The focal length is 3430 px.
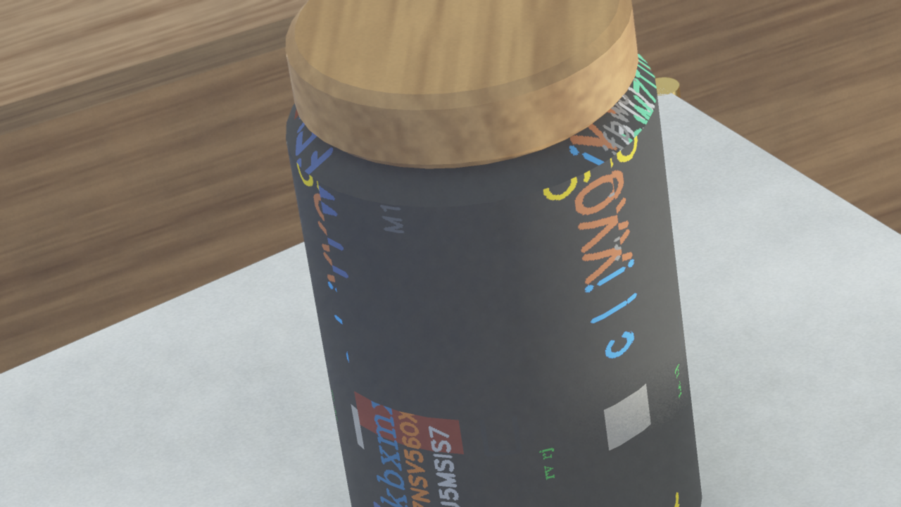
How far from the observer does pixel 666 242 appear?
63.1cm

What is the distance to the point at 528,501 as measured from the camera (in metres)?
0.631

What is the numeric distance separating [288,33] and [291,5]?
2.998 meters

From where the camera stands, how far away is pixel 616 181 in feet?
1.995

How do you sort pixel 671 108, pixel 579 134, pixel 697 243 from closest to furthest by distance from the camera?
1. pixel 579 134
2. pixel 697 243
3. pixel 671 108

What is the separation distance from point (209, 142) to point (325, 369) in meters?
0.468

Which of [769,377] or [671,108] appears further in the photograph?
[671,108]

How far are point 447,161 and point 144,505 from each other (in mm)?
141

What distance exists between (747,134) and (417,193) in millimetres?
697

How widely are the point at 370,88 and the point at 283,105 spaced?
608 millimetres

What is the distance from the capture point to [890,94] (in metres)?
1.303

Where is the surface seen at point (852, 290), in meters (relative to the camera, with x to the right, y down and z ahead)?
(0.086, 0.008, 0.736)

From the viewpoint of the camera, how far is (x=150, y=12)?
11.928 feet

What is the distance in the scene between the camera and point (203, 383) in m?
0.738

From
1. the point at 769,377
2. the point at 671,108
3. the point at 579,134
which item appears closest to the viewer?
the point at 579,134

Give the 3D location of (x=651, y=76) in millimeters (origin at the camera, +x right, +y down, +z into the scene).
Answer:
(37, -32, 626)

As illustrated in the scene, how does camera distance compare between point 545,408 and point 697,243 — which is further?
point 697,243

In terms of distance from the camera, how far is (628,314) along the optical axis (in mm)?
622

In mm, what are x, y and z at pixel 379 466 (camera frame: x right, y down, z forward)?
(-13, 40, 640)

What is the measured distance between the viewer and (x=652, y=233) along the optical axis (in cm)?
62.3

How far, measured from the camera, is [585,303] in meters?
0.614

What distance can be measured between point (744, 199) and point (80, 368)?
0.154 metres
